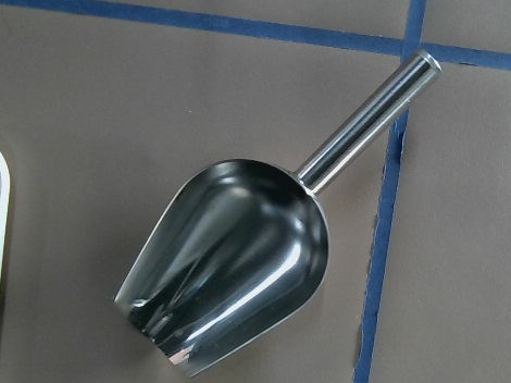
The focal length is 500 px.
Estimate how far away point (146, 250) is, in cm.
30.4
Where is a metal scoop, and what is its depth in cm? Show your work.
Pixel: (232, 259)
Edges: (150, 338), (431, 57)
Size in the image = √((431 − 150)² + (338 − 57)²) = 397 px
Real size ≈ 23.7 cm
Distance from the camera = focal length × real size ÷ size in the image = 500 × 23.7 ÷ 397 = 29.8 cm
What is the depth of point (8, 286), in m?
0.332
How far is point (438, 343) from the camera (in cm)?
32.9
